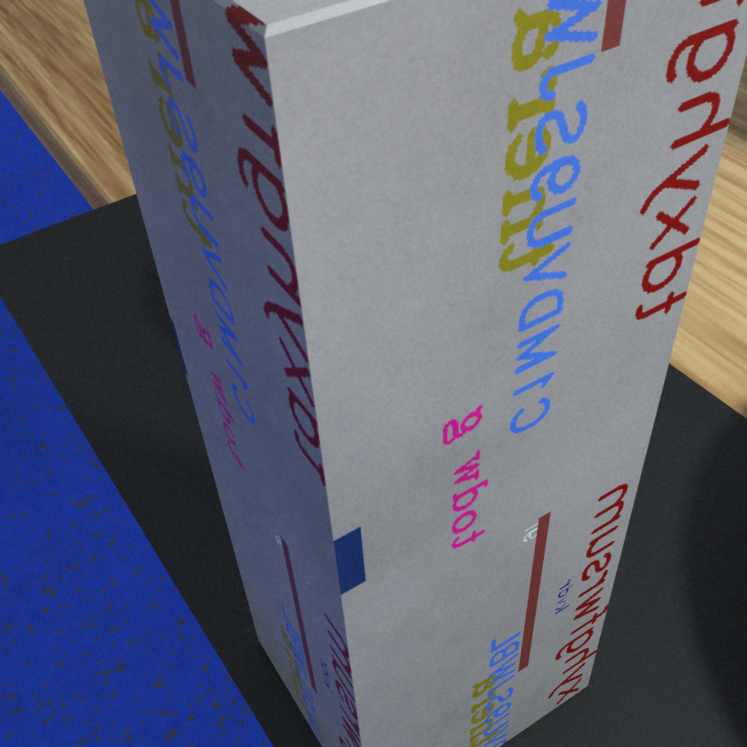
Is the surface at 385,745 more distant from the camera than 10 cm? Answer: Yes.
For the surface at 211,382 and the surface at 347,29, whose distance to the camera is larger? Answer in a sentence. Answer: Given the surface at 211,382 and the surface at 347,29, the farther one from the lens is the surface at 211,382.
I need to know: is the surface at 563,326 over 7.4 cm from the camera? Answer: Yes.
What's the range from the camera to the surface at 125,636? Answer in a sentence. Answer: The surface at 125,636 has a depth from the camera of 131.7 cm.
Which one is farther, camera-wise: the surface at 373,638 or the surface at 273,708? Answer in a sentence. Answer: Of the pair the surface at 373,638 and the surface at 273,708, the one farther out is the surface at 273,708.
